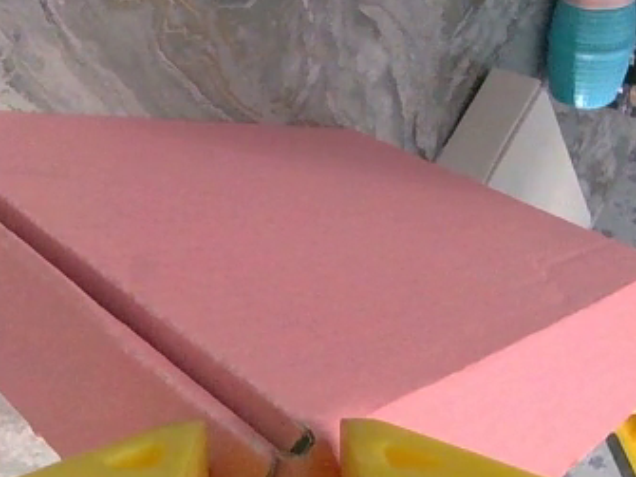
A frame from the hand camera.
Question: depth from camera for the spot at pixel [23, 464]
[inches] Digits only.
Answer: 9.7

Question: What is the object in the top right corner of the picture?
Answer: It is a rounded, ridged teal object, only partly in view.

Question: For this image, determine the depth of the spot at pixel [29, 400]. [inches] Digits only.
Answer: 5.0

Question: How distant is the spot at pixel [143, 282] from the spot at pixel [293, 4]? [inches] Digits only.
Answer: 6.3

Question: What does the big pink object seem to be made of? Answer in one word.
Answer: Cardboard

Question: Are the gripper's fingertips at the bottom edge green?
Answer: No, they're yellow.

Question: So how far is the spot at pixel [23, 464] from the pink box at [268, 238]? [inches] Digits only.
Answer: 5.7

